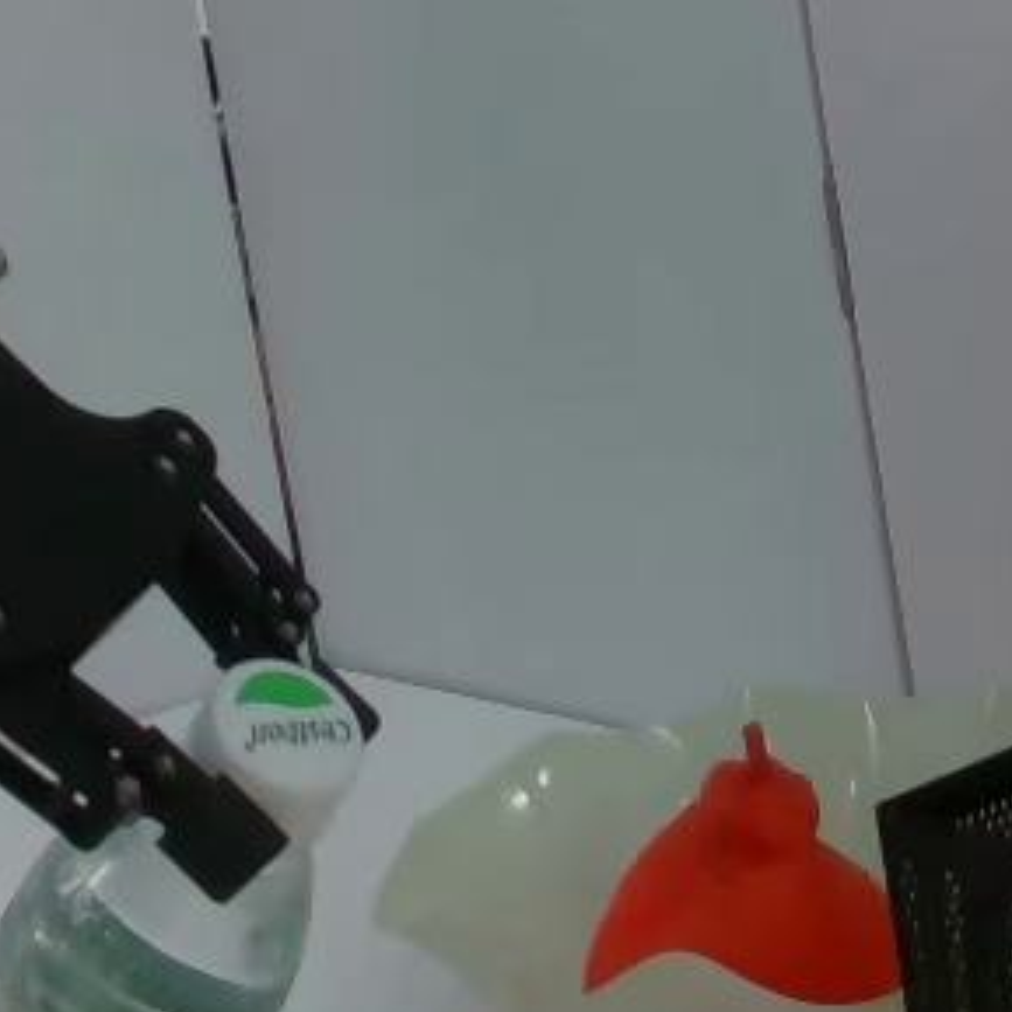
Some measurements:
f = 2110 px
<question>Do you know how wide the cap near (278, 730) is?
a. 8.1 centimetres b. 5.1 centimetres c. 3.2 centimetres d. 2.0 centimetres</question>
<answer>c</answer>
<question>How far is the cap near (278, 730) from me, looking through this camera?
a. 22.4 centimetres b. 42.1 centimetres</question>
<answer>b</answer>
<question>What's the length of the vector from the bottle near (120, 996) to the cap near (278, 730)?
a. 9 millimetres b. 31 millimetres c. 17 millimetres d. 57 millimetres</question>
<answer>d</answer>
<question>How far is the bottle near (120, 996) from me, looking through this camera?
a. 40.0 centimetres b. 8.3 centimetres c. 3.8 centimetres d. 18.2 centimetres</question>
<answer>a</answer>
